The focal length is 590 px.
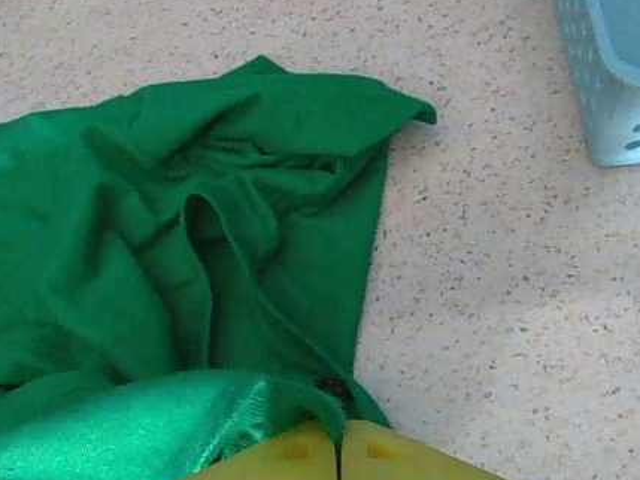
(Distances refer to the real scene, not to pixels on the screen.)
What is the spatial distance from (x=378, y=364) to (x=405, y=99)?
0.443 ft

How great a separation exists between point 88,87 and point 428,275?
26.6cm

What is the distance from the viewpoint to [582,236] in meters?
0.27

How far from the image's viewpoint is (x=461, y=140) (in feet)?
1.01

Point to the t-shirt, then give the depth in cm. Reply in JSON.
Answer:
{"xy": [75, 245], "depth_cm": 31.5}

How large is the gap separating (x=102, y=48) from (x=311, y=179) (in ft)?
0.68

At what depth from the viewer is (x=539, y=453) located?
0.24 meters

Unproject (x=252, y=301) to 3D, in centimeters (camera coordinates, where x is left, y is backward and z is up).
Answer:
(3.4, -29.5, -3.1)

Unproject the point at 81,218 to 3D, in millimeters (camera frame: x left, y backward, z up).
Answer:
(130, -321, 12)

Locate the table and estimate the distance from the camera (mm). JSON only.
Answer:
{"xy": [569, 319], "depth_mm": 260}

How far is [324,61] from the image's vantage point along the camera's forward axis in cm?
35.2

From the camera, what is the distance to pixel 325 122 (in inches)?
12.02

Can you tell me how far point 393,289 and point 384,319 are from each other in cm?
1.5

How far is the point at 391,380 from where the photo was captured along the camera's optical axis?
0.27 metres

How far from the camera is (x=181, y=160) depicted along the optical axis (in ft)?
1.09

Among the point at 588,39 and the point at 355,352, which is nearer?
the point at 588,39

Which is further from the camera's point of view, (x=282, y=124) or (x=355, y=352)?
(x=282, y=124)

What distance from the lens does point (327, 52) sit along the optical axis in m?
0.35

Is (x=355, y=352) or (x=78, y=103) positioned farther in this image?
(x=78, y=103)
